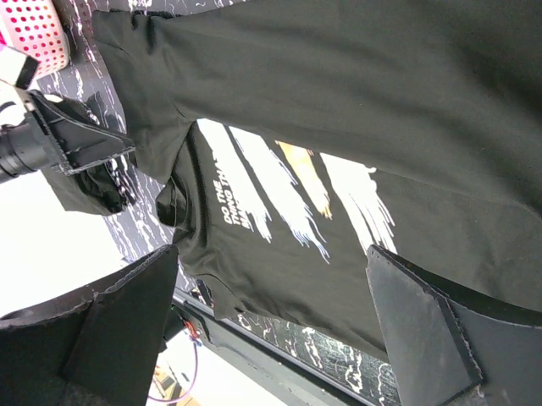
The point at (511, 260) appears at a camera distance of 223 millimeters.
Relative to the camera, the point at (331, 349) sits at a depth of 425 millimeters.
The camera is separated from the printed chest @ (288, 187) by 335 millimeters.
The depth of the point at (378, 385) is 394 millimeters.
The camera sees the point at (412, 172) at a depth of 241 millimeters.
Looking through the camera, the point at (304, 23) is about 242 millimeters away.
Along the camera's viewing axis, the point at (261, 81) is 294 millimeters out.
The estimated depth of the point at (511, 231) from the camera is 214 millimeters.
